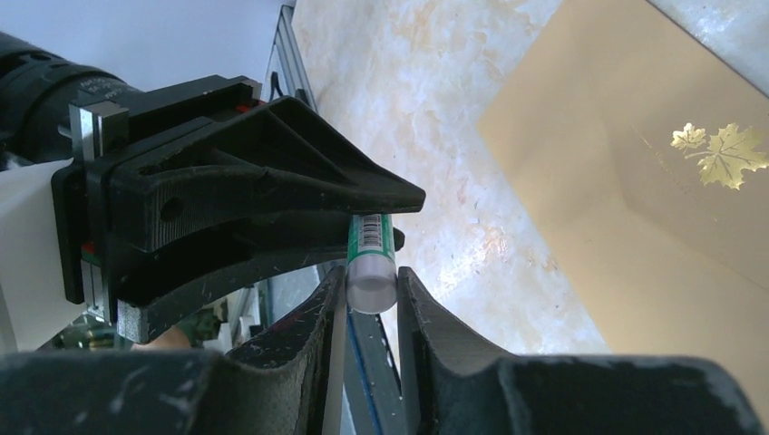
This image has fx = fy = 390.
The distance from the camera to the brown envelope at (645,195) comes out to 17 centimetres.
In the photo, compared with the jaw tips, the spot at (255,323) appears lower.
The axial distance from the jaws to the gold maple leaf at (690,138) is 5 centimetres.
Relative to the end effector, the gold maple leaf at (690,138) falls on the right.
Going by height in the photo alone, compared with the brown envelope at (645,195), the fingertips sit lower.
